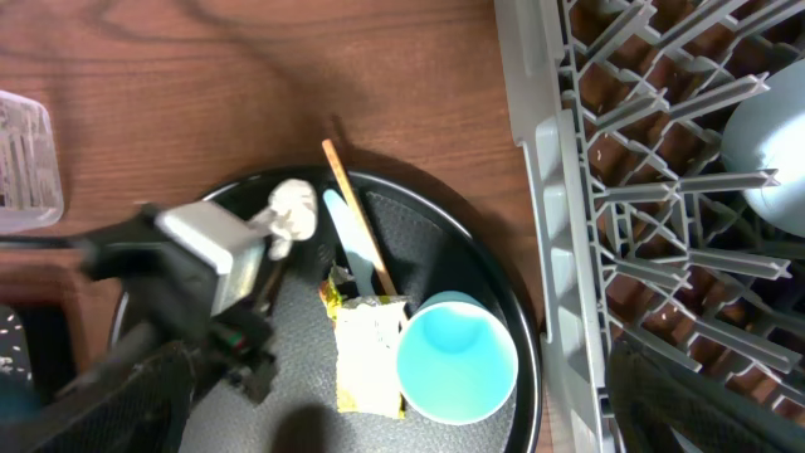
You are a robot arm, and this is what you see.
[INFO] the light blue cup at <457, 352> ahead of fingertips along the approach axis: 18 centimetres
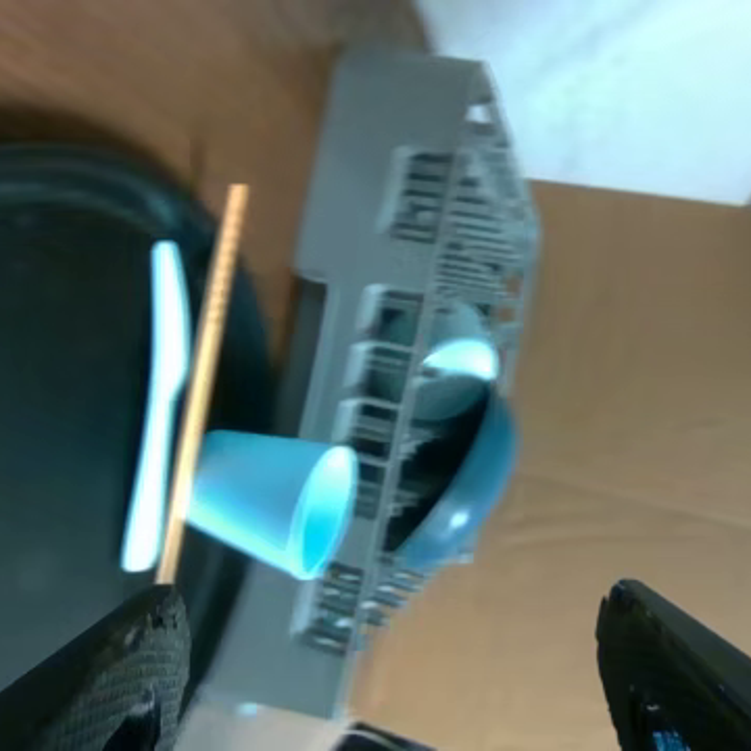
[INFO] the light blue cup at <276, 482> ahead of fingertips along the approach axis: 23 centimetres
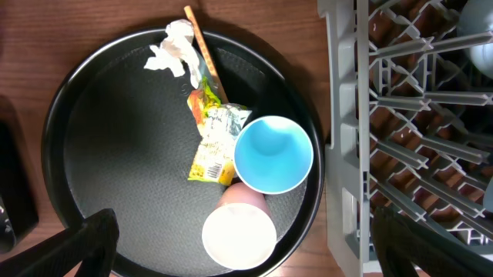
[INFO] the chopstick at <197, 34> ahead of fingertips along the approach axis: 22 centimetres
